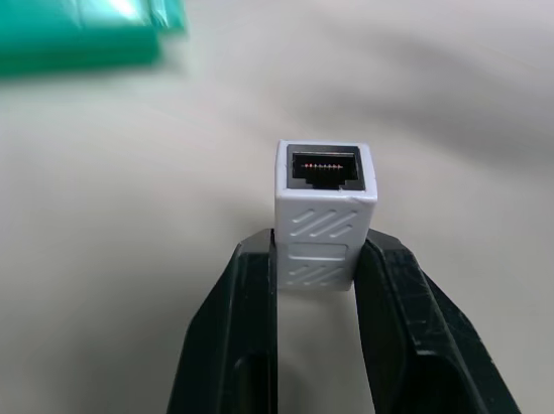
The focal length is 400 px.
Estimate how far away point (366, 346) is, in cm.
7.7
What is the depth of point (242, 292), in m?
0.07
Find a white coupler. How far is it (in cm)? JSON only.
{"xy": [323, 213], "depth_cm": 8.2}
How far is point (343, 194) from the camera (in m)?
0.08
